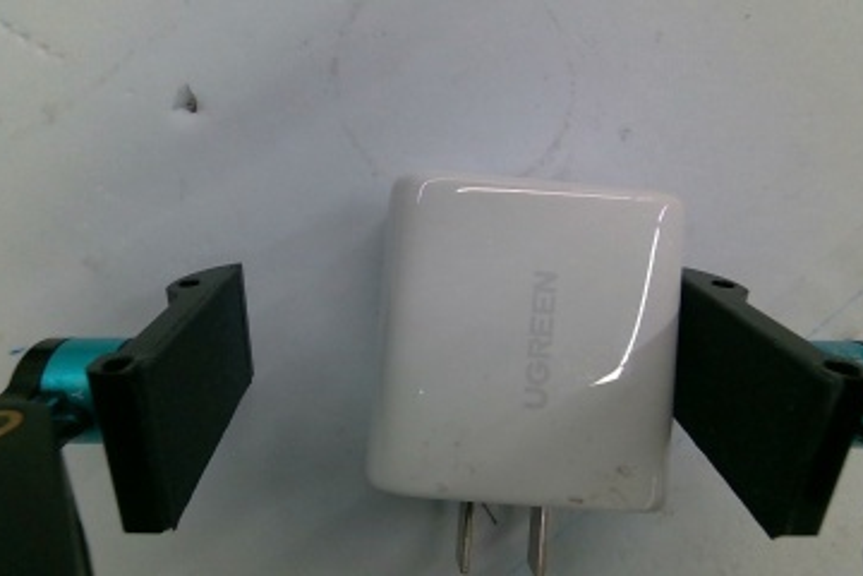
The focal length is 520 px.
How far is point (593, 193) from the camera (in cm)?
7.9
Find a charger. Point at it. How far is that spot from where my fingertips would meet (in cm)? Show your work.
Where the fingertips would meet: at (444, 322), depth ≈ 11.4 cm
Charger: at (521, 414), depth ≈ 7.7 cm
Ahead = object depth − fingertip depth = 7.7 − 11.4 = -3.7 cm
Right of the fingertips ≈ 0.8 cm
Down from the fingertips ≈ 1.1 cm
Distance = √(ahead² + right² + down²) = √((-3.7)² + 0.8² + 1.1²) = 3.9 cm
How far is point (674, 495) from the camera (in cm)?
10.3
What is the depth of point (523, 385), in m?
0.077
